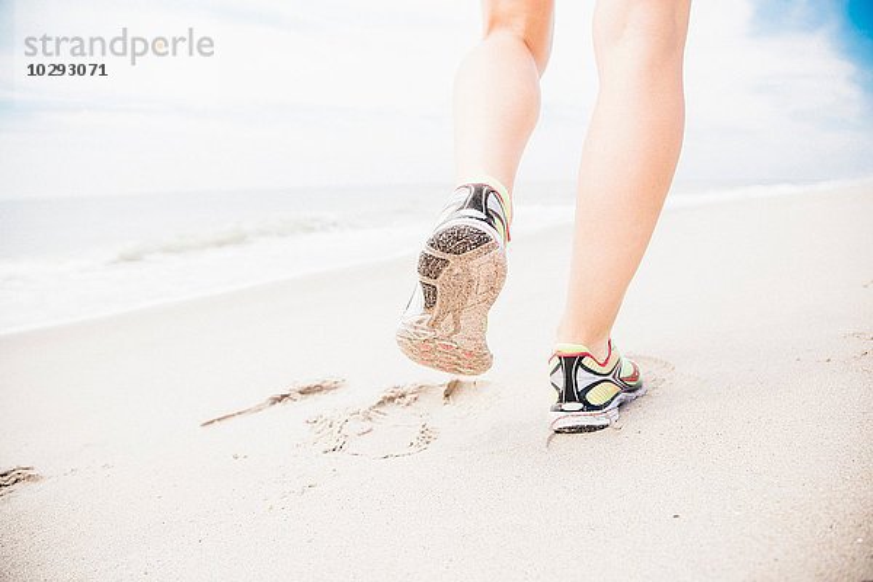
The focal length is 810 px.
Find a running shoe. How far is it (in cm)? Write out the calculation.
Location: (459, 282)
Edges: (437, 368), (483, 184)
Apparent size = sqrt((483 - 437)**2 + (368 - 184)**2) = 190 px
Real size ~ 24.0 cm
Depth = focal length * real size / apparent size = 810 * 24.0 / 190 = 102.3 cm
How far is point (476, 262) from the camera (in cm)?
99.7
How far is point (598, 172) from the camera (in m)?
1.05
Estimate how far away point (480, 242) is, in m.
0.99
